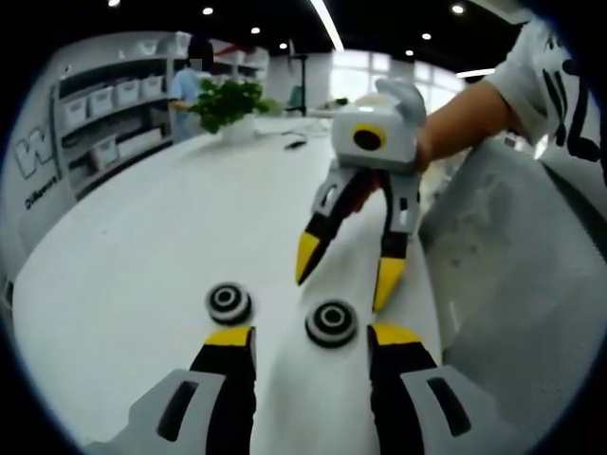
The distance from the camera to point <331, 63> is 334.6 centimetres.
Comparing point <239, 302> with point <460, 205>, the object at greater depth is point <460, 205>.
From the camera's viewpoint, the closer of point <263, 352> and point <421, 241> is point <263, 352>.
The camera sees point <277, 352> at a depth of 14.3 centimetres.
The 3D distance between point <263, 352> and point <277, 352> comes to 1.2 centimetres.
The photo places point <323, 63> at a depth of 338.5 centimetres.
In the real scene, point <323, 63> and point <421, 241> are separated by 496.2 centimetres, point to point.
